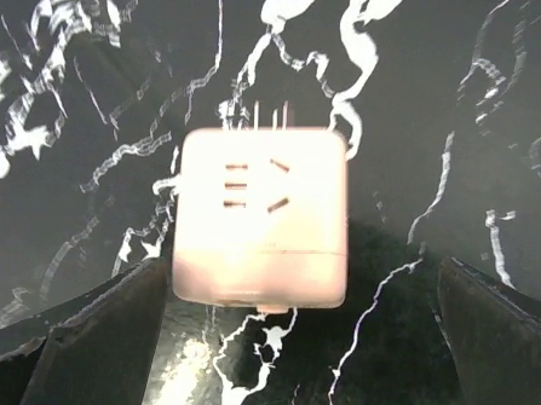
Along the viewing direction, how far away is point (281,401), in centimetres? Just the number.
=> 19.1
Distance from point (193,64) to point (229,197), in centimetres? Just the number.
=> 10.8
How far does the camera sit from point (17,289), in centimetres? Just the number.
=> 22.0
